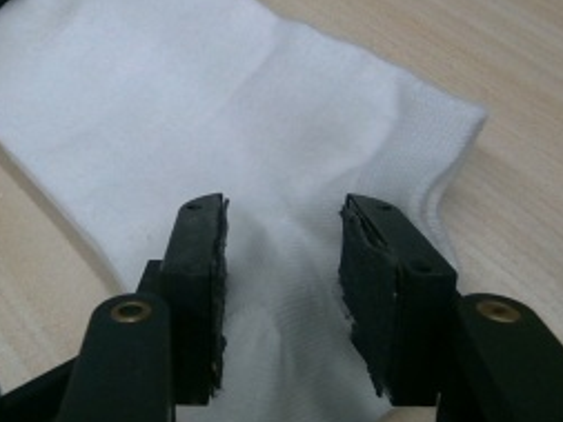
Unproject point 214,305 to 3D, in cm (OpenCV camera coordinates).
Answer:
(-1.0, 1.4, 7.3)

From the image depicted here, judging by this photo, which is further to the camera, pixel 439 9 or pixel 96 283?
pixel 439 9

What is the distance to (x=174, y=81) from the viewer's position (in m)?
0.127

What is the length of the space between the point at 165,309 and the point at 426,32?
0.119 meters

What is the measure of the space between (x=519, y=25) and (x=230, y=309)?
0.119 m

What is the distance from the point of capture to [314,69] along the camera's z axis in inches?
4.59

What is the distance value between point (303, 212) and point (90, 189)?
51 millimetres

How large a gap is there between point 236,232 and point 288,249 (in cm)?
1.1

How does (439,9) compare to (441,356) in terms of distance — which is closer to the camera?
(441,356)

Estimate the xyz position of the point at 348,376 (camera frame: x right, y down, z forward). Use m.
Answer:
(0.012, 0.030, 0.089)

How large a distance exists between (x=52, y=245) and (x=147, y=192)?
0.034m

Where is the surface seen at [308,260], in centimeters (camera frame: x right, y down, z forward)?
(0.5, 1.0, 9.7)

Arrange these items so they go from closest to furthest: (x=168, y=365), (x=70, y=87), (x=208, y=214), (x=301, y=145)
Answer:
(x=168, y=365) < (x=208, y=214) < (x=301, y=145) < (x=70, y=87)

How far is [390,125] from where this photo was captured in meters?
0.105

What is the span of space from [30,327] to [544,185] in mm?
132

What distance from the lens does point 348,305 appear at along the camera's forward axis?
0.294 feet

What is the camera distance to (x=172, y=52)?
132 mm

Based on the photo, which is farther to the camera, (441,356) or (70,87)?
(70,87)

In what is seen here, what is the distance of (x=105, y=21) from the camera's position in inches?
5.43

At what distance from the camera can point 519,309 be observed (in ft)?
0.230

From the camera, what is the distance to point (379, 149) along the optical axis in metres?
0.103

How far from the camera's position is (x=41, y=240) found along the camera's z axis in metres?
0.122

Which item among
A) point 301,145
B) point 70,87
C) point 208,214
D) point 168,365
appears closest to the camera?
point 168,365
